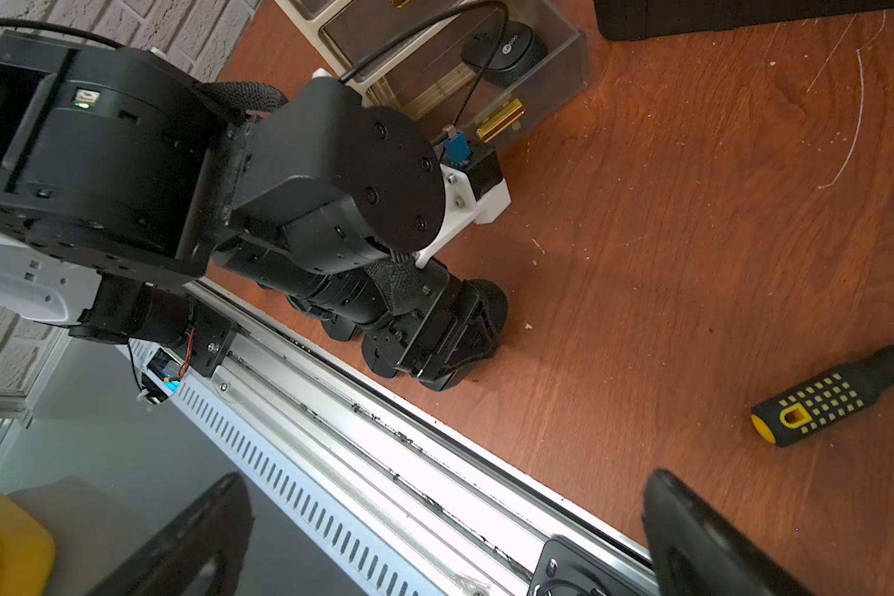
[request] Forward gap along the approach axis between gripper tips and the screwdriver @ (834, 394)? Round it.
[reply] 5 inches.
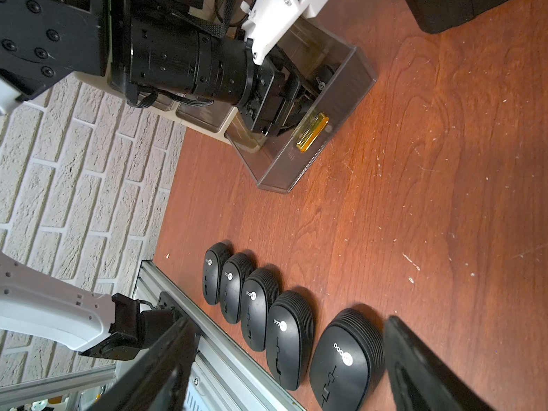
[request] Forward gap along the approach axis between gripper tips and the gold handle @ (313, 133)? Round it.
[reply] 9 inches.
